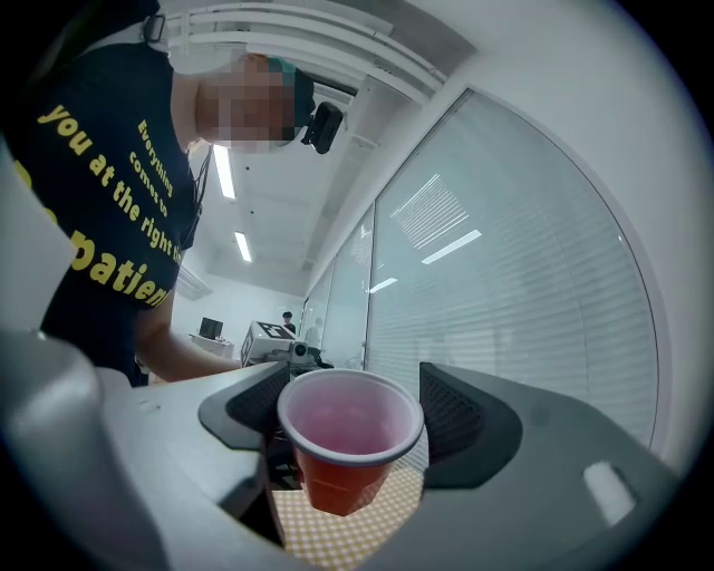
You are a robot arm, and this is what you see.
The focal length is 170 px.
### What's the distance to the spot at (336, 354) from the camera position?
~54.6 inches

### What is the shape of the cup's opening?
The opening of the cup is round.

### depth of the spot at (379, 267) relative to the spot at (395, 328), how much more
~11.6 inches

### What's the camera's distance to the red cup at (347, 432)?
~3.4 inches

### What's the range from the camera to the spot at (401, 301)?
~31.2 inches

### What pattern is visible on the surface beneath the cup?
A checked pattern

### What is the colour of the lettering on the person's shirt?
Yellow

